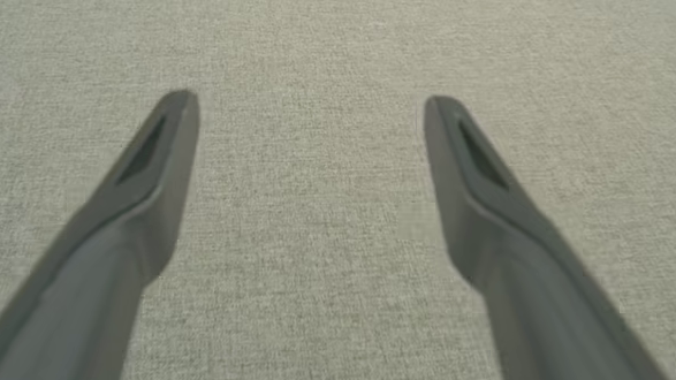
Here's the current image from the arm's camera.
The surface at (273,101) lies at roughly 10.6 inches from the camera.
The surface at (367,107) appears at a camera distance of 10.7 inches.
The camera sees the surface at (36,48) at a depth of 10.8 inches.
